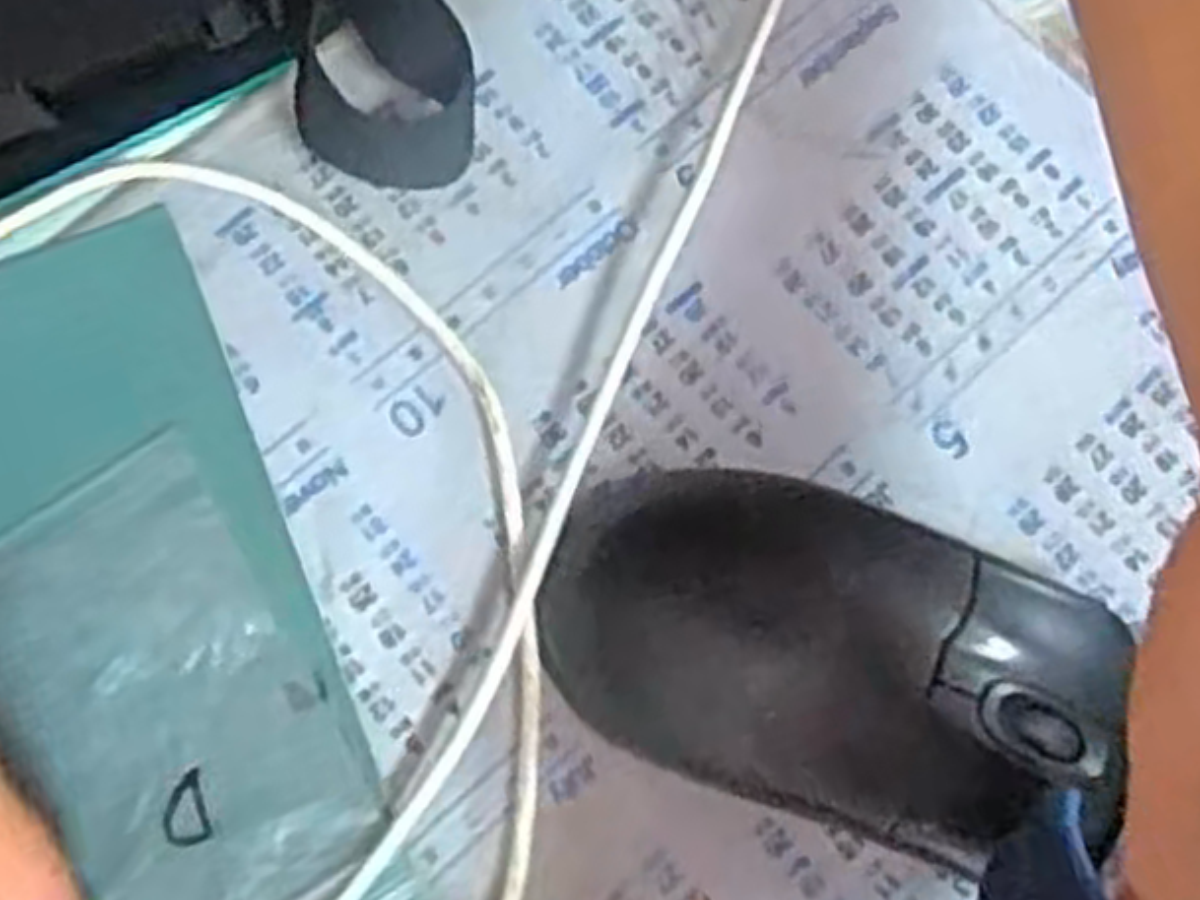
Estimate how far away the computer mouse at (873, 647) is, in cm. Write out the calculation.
Edges: (548, 564), (1127, 765)
Actual span ≈ 11.3 cm
Apparent span = √((1127 − 548)² + (765 − 564)²) = 613 px
Focal length ≈ 1510 px
Distance from the camera = focal length × actual span ÷ apparent span = 1510 × 11.3 ÷ 613 = 27.8 cm
